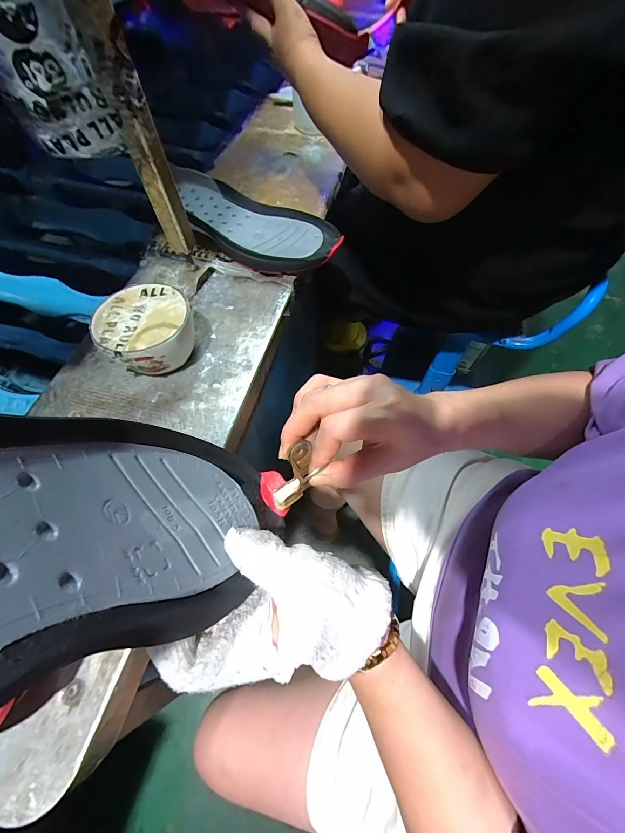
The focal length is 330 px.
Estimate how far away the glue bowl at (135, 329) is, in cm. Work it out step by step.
Edge pixels: (89, 331), (195, 331)
Real span ≈ 12.8 cm
Span in pixels = 195 - 89 = 106 px
Depth = focal length · real span / span in pixels = 330 · 12.8 / 106 = 39.8 cm
